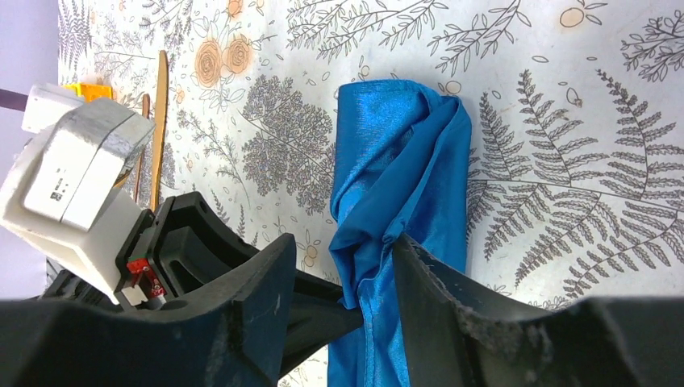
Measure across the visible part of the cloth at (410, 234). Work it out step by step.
Actual size ≈ 6.6 cm
Edges: (336, 232), (465, 236)
Apparent size = √((465 - 336)² + (236 - 232)²) = 129 px
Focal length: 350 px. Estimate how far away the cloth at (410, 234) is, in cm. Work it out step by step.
Depth = focal length · actual size / apparent size = 350 · 6.6 / 129 = 17.9 cm
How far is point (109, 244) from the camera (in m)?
0.14
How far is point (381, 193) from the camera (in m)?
0.16
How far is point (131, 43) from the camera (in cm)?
37.5
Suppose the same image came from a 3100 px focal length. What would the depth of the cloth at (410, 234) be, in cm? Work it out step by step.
Depth = focal length · actual size / apparent size = 3100 · 6.6 / 129 = 158.6 cm
